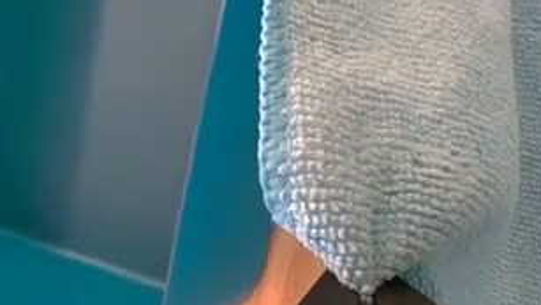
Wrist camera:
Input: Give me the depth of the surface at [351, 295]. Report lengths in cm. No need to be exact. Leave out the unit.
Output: 9
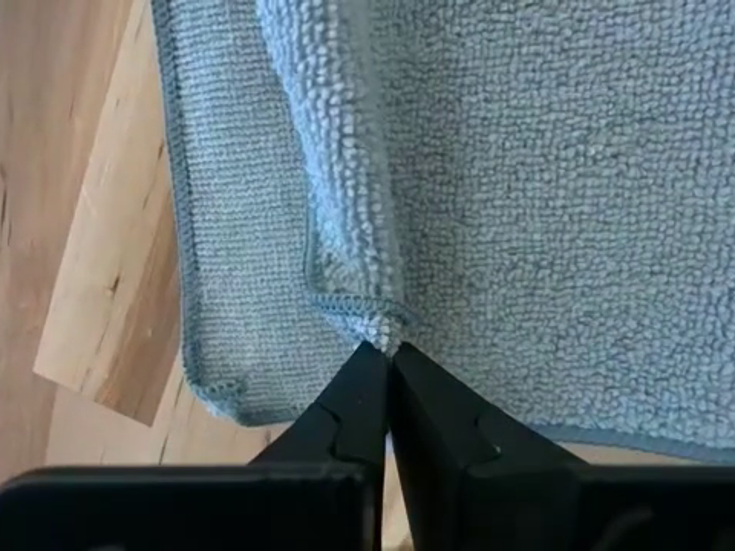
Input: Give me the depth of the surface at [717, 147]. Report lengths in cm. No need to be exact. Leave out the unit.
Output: 11
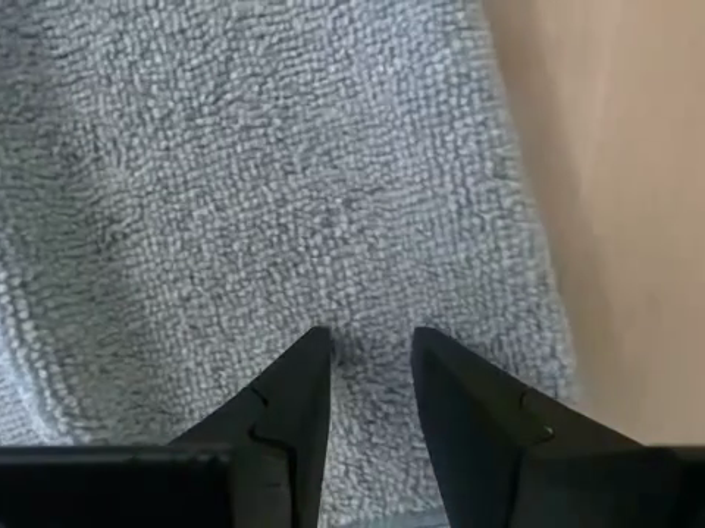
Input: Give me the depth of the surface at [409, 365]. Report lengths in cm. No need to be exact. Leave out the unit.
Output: 11
